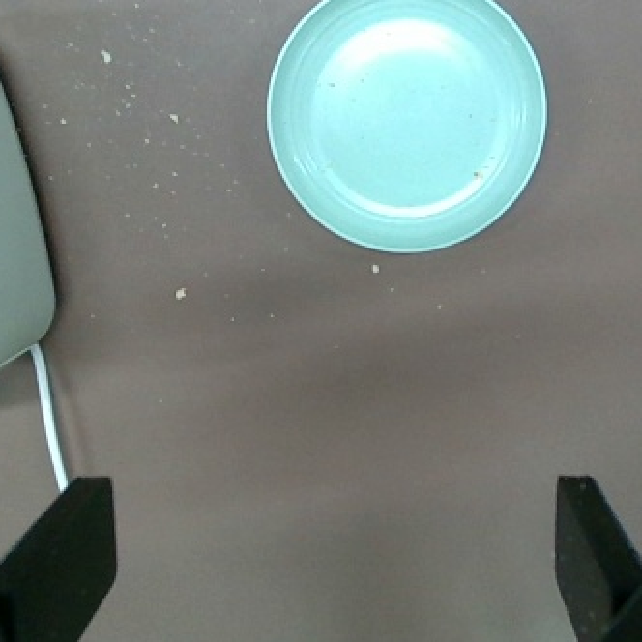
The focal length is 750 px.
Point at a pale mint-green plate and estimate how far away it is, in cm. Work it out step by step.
Location: (407, 109)
Endpoints: (267, 112), (546, 112)
Size in pixels = 546 - 267 = 279 px
True size ≈ 19.8 cm
Depth = focal length × true size / size in pixels = 750 × 19.8 / 279 = 53.2 cm
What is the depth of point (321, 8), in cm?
52.1
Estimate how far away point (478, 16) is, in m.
0.529
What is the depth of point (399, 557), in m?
0.613
